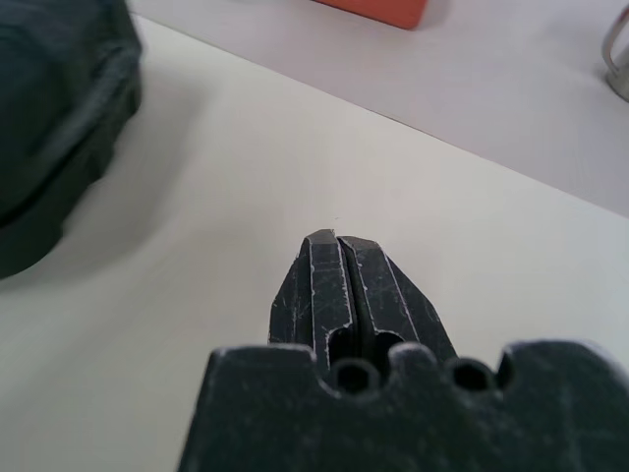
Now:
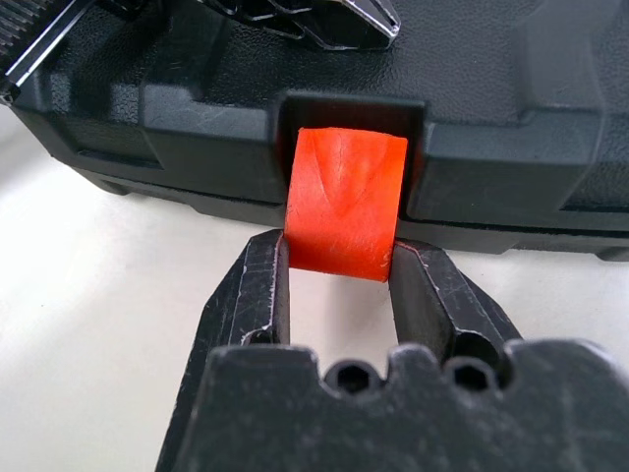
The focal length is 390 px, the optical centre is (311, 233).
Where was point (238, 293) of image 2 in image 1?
on the gripper
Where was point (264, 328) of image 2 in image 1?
on the gripper
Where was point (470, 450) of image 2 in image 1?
on the gripper
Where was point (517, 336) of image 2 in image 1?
on the gripper
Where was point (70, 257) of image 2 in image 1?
out of view
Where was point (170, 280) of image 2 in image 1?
out of view
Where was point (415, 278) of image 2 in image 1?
on the gripper
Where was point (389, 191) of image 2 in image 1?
out of view
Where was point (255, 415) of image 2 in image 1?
on the gripper
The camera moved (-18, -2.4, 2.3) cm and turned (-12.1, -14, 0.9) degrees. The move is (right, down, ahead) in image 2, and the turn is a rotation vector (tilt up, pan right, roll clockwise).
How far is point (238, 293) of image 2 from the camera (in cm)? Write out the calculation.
Match in image 1: it moves with the camera, so can't triangulate
Depth ≈ 7.1 cm
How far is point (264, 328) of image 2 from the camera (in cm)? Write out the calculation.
Match in image 1: it moves with the camera, so can't triangulate
Depth ≈ 6.3 cm
